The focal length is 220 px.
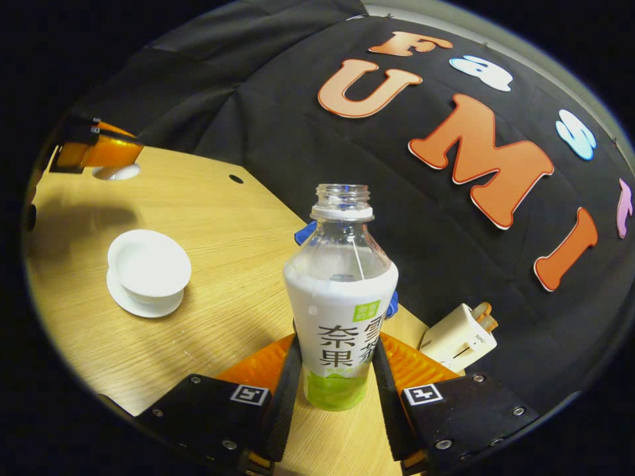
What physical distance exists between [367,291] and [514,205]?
582mm

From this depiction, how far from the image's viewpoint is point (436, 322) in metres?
0.52

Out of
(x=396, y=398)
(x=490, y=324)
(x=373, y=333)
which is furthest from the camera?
(x=490, y=324)

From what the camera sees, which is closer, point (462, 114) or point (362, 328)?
point (362, 328)

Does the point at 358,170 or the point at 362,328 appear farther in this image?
the point at 358,170

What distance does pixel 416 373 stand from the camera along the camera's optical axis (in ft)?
0.25

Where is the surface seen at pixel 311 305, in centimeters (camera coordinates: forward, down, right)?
(8.8, 3.3, -0.3)

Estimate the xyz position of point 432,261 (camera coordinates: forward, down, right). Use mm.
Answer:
(510, 71, 309)

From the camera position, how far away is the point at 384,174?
0.53 m

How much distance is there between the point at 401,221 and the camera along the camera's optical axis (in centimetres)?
53.5

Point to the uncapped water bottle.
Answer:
(340, 297)

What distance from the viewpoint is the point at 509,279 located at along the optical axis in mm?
395

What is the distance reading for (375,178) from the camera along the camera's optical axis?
54.0 cm

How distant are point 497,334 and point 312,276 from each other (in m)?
0.72

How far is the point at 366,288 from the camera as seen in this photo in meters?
0.08

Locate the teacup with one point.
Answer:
[148, 267]

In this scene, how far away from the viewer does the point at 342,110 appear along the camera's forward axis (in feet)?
1.78

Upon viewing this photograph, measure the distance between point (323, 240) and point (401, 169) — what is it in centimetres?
50.4

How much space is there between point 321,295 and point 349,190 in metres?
0.05
